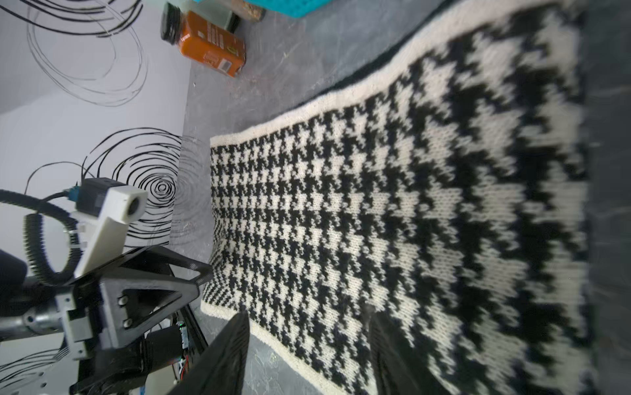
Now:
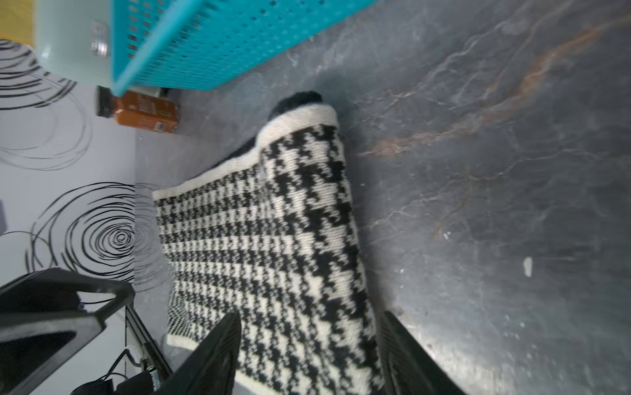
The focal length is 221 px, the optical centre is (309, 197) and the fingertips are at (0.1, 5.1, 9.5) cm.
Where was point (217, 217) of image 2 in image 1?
[292, 169]
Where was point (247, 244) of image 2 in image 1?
[338, 205]
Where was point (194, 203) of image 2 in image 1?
[260, 152]
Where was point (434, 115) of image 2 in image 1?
out of view
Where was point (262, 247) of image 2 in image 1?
[368, 209]
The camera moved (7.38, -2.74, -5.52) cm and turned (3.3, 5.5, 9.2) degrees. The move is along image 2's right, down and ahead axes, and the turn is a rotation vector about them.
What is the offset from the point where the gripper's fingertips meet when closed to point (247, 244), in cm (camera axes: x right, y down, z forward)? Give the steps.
Match in image 1: (338, 205)
Lens distortion: small
Corrected for the turn = (338, 205) rotated by (-3.3, -5.5, -9.2) degrees = (319, 215)
Parallax in x = 319 - 247 = 72 px
Pixels from centre = 319 - 309 = 10 px
Depth = (focal length × move right - pixels from centre × move ahead) / parallax = (221 × 7.38 - 10 × (-5.52)) / 72 = (1630.98 - (-55.2)) / 72 = 1686.18 / 72 = 23.4 cm
Right of the camera ≈ -6.6 cm
Down from the camera ≈ 4.7 cm
From the fingertips = (right, down, depth) - fingertips = (-6.6, 4.7, 23.4) - (0.1, 5.1, 9.5) = (-6.7, -0.4, 13.9) cm
Would the fingertips close on that exact spot? no
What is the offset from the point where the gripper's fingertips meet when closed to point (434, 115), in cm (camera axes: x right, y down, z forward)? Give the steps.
Match in image 1: out of view, so can't triangulate
Estimated depth ≈ 13.7 cm
Right of the camera ≈ 7.8 cm
Down from the camera ≈ -4.7 cm
From the fingertips = (right, down, depth) - fingertips = (7.8, -4.7, 13.7) - (0.1, 5.1, 9.5) = (7.7, -9.8, 4.2) cm
Would the fingertips close on that exact spot? no
